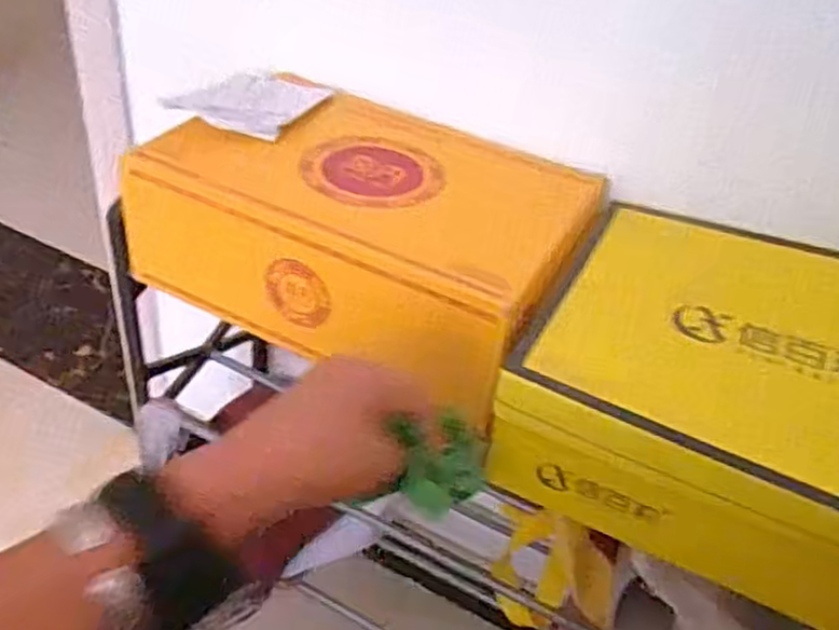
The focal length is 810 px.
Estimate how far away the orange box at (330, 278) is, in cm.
62.7
